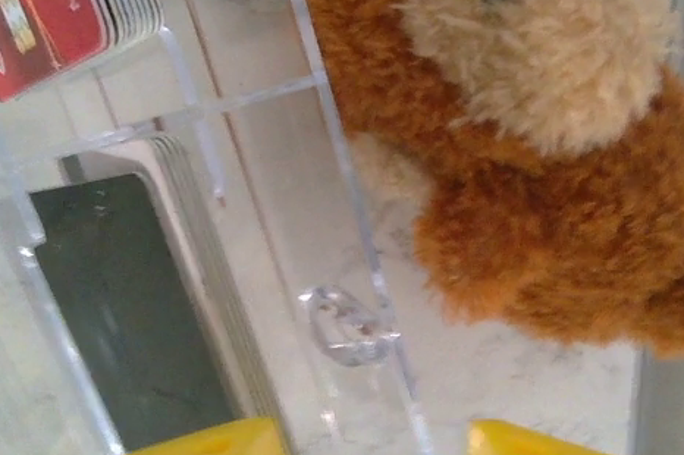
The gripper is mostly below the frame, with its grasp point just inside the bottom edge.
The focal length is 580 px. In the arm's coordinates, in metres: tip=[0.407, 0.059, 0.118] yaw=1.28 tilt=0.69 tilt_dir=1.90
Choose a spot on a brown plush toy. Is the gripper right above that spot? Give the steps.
Brown plush toy: pixel (492, 13)
Where the gripper would land: (181, 321)
Gap right in the picture ~ 0.052 m
Gap up in the picture ~ 0.084 m
Picture right, in the arm's axes = (cos(yaw), sin(yaw)) = (cos(1.28), sin(1.28)) = (0.287, 0.958)
Picture up, in the arm's axes = (-sin(yaw), cos(yaw)) = (-0.958, 0.287)
Move = gap right * picture right + gap up * picture up = 0.052 * (0.287, 0.958) + 0.084 * (-0.958, 0.287) = (-0.066, 0.074) m
Target = tip + move = (0.407, 0.059) + (-0.066, 0.074) = (0.341, 0.133) m
Distance to move = sqrt((-0.066)**2 + 0.074**2) = 0.099 m
Lined up (within 0.02 m)? 0.099 >= 0.02, so no
